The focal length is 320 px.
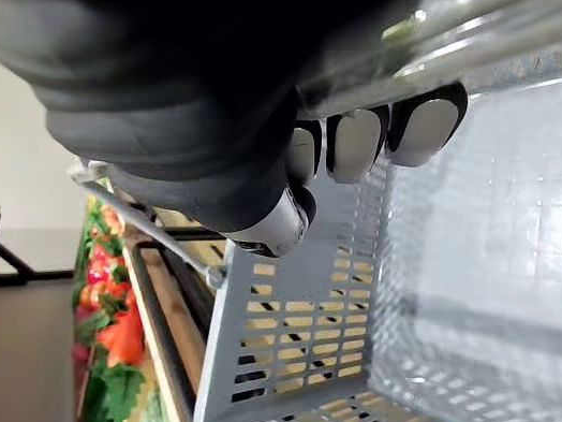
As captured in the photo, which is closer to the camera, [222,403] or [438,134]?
[438,134]

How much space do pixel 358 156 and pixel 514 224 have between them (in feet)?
0.736

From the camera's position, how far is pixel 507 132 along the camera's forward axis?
26.3 cm

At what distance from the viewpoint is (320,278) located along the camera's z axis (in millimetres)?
299

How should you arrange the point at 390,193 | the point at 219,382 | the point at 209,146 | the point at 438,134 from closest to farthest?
the point at 209,146, the point at 438,134, the point at 219,382, the point at 390,193

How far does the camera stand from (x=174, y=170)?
0.220ft

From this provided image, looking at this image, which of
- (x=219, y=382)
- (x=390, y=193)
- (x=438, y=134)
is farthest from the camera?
(x=390, y=193)

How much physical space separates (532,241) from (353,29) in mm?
265

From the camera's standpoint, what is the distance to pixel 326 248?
0.299 metres

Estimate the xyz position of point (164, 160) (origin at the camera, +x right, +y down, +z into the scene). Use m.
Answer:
(-0.022, -0.010, 0.064)

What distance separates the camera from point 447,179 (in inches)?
11.67

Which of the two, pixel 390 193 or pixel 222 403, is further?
pixel 390 193

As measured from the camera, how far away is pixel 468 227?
11.00 inches

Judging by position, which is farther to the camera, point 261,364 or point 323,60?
point 261,364

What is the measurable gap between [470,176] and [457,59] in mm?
267

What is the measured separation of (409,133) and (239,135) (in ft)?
0.187

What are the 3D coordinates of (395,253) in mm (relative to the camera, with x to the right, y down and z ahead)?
(117, 44, 328)

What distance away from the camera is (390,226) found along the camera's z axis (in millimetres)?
335

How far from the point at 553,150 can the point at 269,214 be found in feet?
0.855

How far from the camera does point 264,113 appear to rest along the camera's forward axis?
0.063 m

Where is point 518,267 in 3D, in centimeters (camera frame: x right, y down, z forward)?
(18.8, 4.5, 24.9)

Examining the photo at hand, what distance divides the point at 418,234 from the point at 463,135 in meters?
0.099

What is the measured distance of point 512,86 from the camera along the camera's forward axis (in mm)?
262
